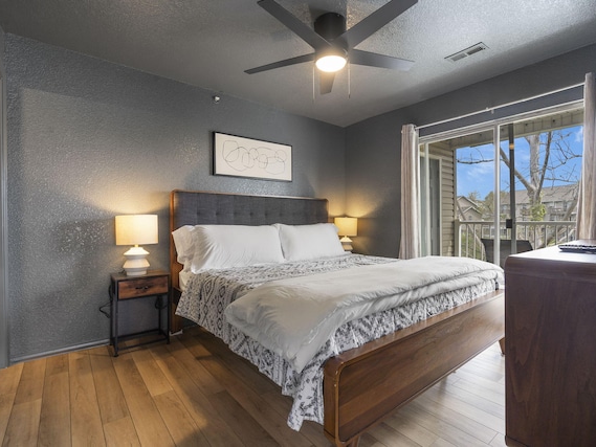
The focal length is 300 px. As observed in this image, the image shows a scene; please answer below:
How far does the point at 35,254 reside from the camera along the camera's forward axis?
258 cm

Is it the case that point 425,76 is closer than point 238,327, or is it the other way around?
point 238,327

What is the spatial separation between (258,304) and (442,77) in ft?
10.0

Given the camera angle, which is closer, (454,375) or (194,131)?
(454,375)

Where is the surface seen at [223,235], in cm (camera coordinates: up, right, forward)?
(-11, -71, 294)

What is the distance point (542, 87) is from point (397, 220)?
2.04m

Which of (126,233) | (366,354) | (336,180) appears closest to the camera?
(366,354)

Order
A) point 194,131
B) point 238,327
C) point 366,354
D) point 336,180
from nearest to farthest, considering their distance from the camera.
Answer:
point 366,354
point 238,327
point 194,131
point 336,180

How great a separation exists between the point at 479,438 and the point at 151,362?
234cm

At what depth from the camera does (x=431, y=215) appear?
3.97 metres

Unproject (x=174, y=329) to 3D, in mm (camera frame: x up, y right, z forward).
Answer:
(-1076, -1248, 3115)

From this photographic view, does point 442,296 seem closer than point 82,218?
Yes

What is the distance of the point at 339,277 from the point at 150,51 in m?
2.56

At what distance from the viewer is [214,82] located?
3.28 m

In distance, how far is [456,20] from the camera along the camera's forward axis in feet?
7.33

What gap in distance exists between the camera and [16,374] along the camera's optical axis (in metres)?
2.33

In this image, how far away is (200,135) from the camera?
11.2ft

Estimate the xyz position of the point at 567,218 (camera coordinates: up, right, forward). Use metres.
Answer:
(0.06, 3.23, 3.49)

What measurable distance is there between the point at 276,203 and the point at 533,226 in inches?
132

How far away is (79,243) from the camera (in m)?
2.75

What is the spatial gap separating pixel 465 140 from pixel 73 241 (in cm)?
430

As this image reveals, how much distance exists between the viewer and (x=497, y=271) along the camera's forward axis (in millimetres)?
2533

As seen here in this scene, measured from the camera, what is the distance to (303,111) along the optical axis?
4.12 m
